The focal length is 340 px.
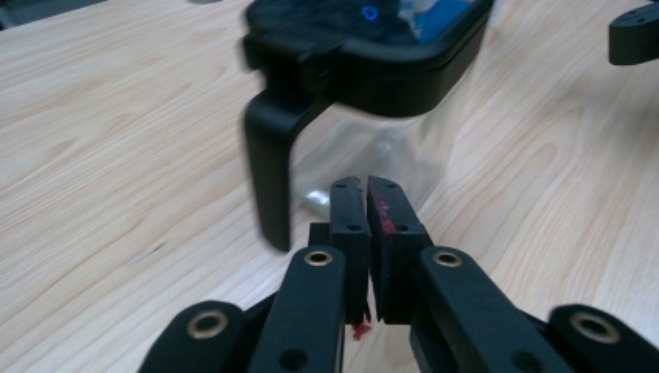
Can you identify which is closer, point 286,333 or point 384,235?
point 286,333

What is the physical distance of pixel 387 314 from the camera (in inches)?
3.29

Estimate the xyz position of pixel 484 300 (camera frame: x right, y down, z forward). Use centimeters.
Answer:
(2.8, 2.0, 6.0)

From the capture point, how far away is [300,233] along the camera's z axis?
0.803 ft

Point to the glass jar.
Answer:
(373, 94)

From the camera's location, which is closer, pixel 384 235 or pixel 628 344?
pixel 628 344

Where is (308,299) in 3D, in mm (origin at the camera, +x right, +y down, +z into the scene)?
(-4, 20, 60)

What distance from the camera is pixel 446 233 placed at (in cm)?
25.2

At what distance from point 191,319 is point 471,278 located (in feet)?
0.17

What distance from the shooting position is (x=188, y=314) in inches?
2.34

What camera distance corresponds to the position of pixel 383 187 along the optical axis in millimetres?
116

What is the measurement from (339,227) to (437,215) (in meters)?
0.20

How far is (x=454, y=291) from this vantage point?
0.06m

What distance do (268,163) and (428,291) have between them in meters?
0.08

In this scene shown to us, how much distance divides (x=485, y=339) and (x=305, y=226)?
0.20 m

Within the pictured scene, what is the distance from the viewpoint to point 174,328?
0.184 feet

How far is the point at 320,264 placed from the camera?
7.1cm
